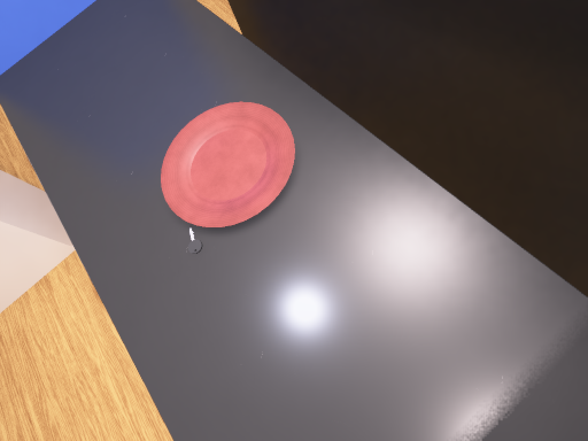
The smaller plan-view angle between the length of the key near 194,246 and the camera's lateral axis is 53°.
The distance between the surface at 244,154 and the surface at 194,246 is 0.180 m.
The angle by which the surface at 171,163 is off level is 9°.
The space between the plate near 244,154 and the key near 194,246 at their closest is 0.013 m.
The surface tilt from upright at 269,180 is 77°.
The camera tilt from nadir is 25°.
